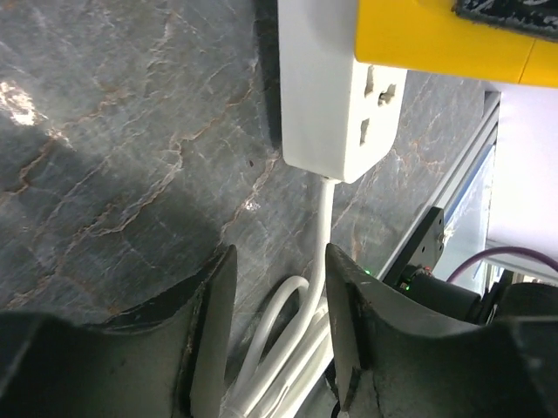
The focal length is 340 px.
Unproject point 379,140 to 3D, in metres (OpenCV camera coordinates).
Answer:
(0.041, -0.030, 0.146)

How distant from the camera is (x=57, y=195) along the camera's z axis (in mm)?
97

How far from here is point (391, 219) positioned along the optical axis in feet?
0.91

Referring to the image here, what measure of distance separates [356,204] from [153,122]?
14.8 cm

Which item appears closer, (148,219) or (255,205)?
(148,219)

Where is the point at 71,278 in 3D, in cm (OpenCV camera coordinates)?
(-6.6, 2.1, 10.5)

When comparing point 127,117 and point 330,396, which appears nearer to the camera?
point 127,117

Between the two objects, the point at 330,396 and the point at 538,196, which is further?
the point at 538,196

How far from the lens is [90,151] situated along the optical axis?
0.329ft

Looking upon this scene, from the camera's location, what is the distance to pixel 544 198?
498mm

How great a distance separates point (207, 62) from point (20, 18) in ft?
0.18

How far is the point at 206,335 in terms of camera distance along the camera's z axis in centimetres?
9.1

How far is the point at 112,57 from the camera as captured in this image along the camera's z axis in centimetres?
9.9

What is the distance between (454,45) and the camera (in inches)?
3.17

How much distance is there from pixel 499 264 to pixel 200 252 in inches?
22.25

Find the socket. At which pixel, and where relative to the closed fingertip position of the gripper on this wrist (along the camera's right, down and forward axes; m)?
(331,96), offset (0.018, -0.058, -0.031)

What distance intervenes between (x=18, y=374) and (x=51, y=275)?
0.08m

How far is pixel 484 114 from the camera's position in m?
0.41
